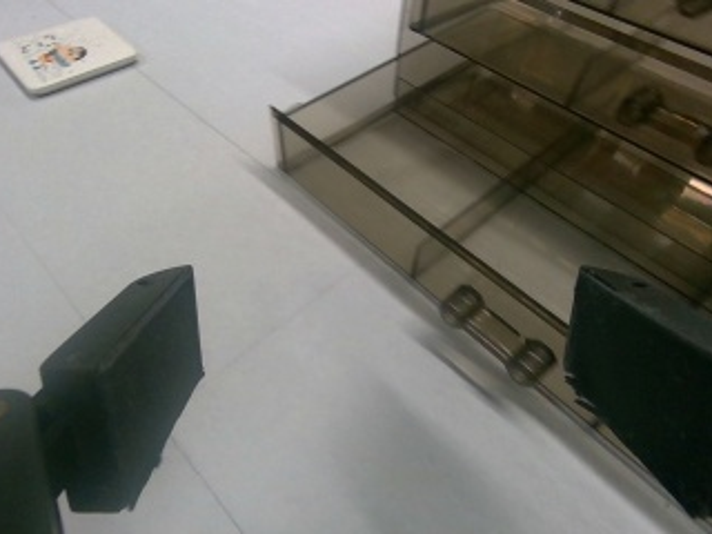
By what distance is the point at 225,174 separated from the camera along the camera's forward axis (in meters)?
0.203

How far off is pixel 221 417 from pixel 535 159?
0.489ft

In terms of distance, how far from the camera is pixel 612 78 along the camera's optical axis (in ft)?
0.527

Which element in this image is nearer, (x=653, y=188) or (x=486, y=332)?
(x=486, y=332)

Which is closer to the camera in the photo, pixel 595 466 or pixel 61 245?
pixel 595 466

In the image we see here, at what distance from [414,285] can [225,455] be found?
8.2 cm

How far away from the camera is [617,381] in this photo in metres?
0.083

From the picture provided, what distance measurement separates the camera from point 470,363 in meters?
0.156

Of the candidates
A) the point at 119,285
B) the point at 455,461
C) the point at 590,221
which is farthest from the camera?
the point at 590,221

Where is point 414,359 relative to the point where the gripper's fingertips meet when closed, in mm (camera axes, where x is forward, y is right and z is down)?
(43, 14, 23)

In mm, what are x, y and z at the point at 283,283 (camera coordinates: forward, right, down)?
(171, -26, 6)

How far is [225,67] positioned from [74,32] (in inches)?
3.51

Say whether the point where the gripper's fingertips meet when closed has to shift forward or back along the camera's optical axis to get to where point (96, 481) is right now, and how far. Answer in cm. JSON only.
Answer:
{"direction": "back", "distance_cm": 4.8}

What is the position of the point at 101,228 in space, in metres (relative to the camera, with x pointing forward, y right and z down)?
(0.182, -0.098, -0.015)

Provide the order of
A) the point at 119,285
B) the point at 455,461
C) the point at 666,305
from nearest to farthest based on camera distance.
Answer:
the point at 666,305, the point at 455,461, the point at 119,285

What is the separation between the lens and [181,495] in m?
0.128

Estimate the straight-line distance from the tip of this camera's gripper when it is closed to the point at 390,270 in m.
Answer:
0.065

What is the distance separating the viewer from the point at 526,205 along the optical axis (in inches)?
7.73

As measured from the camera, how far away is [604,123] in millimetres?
169

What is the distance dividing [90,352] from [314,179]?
0.133 meters

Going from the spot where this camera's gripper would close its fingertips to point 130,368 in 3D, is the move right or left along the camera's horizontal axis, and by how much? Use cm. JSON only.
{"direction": "left", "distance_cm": 3.7}

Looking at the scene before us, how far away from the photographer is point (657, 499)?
134mm

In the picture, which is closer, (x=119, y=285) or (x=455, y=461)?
(x=455, y=461)

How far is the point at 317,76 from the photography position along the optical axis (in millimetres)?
254

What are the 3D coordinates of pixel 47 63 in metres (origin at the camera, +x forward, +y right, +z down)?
(0.238, -0.156, -0.103)

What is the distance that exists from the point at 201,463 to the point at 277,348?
40 mm
